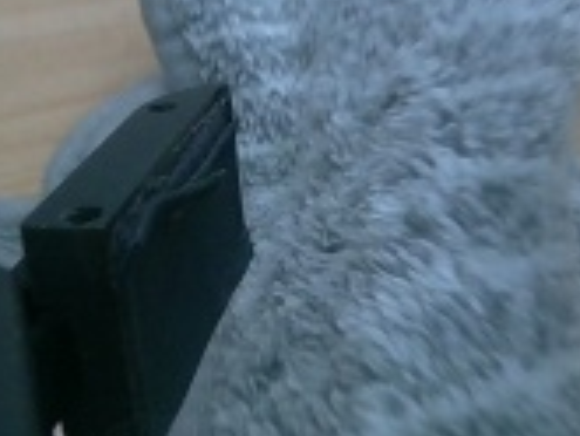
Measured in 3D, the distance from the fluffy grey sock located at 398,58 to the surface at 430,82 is 10 mm.
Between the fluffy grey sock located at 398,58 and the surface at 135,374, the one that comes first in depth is the surface at 135,374.
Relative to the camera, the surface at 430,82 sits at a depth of 128 mm.
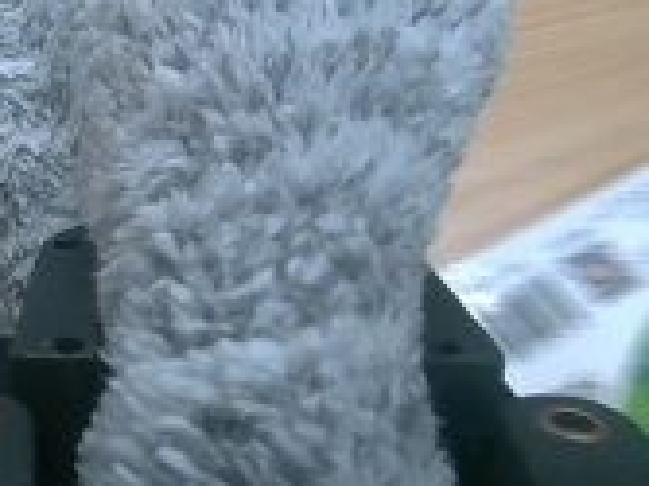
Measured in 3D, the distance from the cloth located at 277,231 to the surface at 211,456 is 22 mm.
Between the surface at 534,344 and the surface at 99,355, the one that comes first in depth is the surface at 99,355.
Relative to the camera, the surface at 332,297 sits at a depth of 78 mm.
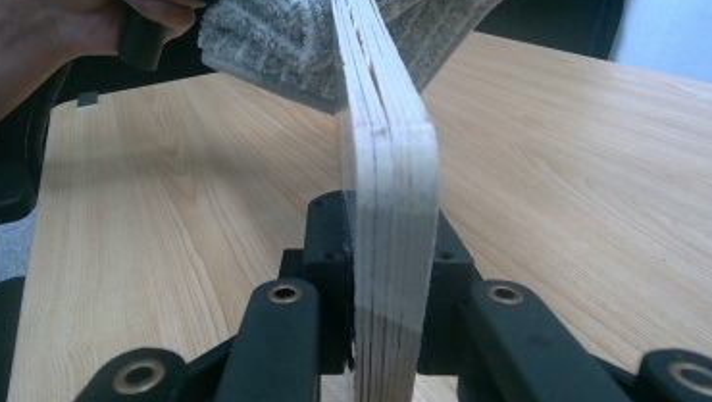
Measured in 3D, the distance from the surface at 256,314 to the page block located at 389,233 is 27 mm.
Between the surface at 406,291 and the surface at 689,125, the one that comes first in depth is the surface at 406,291.
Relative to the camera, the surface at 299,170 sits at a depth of 312 mm.
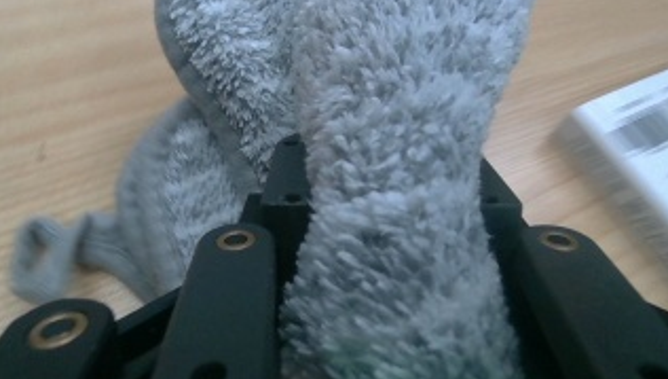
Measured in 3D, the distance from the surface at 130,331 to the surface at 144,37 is 138 mm.
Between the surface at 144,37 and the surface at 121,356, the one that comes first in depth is the surface at 121,356.
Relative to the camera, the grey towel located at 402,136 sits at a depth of 75 mm.
